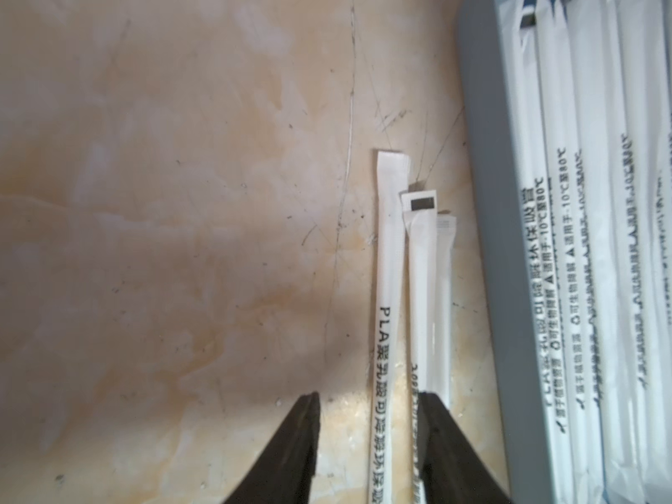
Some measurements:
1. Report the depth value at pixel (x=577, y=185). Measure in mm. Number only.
116
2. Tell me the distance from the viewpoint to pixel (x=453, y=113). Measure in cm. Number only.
12.2
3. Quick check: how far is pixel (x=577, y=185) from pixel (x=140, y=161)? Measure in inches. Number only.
7.3
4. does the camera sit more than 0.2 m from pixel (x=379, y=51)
no
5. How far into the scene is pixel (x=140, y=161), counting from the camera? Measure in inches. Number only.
4.8
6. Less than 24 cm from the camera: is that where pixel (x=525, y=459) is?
yes
